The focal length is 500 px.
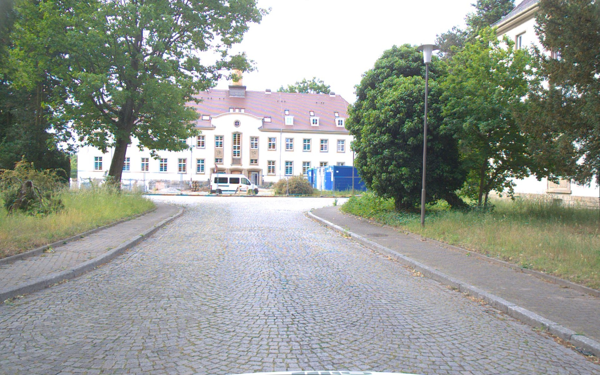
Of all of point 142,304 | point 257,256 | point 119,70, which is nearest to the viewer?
point 142,304

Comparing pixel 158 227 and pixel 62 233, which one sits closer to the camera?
pixel 62 233

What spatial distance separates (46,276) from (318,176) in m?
55.7

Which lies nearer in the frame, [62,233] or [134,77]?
[62,233]

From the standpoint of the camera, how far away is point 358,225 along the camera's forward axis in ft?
60.9

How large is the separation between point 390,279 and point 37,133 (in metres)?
27.3

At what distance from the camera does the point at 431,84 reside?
59.8ft

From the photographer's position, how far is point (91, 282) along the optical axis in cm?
797

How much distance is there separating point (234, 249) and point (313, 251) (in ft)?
5.98

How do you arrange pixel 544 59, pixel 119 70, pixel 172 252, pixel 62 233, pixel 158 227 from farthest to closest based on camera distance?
1. pixel 119 70
2. pixel 158 227
3. pixel 544 59
4. pixel 62 233
5. pixel 172 252

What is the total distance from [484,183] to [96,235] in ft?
48.4

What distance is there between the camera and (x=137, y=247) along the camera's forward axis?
12622mm

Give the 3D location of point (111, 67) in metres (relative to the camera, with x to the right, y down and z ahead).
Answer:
(-11.21, -6.47, 29.24)

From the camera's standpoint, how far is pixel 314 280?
800cm

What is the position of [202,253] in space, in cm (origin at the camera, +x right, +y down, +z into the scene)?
(-230, 147, 1128)

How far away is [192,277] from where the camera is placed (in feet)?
27.4

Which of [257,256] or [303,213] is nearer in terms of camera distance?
[257,256]

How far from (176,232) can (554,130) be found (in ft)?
39.4

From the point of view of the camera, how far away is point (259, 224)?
18.4 meters

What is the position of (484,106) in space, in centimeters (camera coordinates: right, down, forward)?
(582, -242, 1637)

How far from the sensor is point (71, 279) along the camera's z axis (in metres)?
8.23

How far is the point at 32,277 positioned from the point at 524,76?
1699 centimetres

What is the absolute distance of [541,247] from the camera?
33.4 feet
